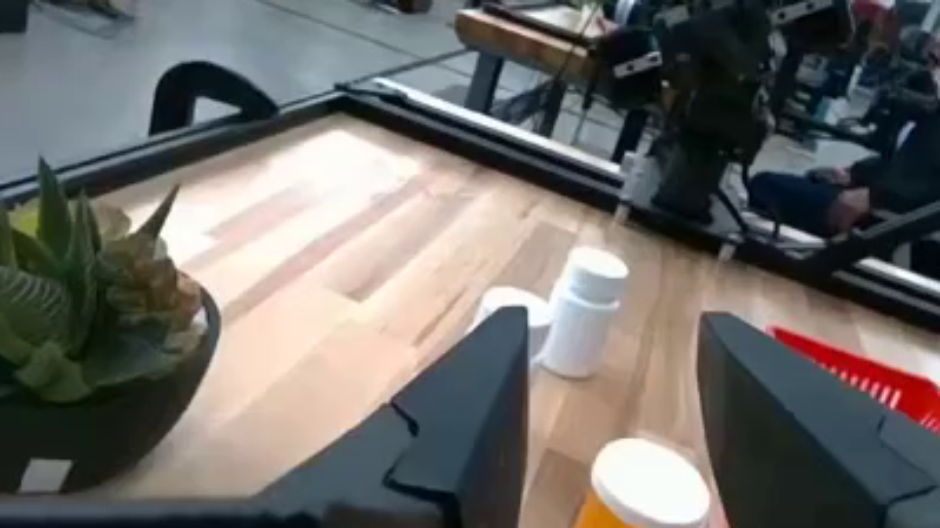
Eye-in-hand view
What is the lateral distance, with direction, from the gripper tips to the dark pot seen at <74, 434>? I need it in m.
0.168 metres left to line up with the dark pot seen at <74, 434>.
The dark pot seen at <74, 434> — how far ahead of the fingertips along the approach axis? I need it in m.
Looks like 0.112 metres.
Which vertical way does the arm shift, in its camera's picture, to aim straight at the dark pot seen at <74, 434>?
Looks like down.
